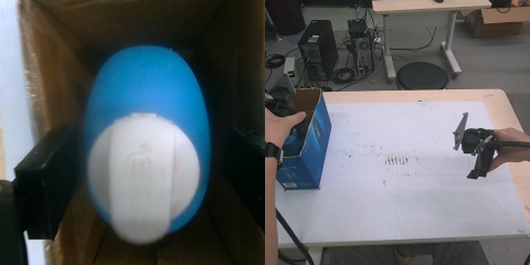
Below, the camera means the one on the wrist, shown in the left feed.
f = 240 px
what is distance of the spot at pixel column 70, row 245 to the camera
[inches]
4.7
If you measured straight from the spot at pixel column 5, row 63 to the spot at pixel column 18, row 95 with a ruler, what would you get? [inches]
1.6
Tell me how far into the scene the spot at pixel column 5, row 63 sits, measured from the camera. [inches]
10.8
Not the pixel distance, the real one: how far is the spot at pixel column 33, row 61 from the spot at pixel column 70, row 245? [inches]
3.6
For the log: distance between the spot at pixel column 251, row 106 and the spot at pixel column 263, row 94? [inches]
0.4
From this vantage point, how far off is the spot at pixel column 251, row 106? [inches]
3.5
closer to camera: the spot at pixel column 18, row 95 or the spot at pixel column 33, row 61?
spot at pixel column 33, row 61
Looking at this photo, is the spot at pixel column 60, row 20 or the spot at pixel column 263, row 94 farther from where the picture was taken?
spot at pixel column 60, row 20
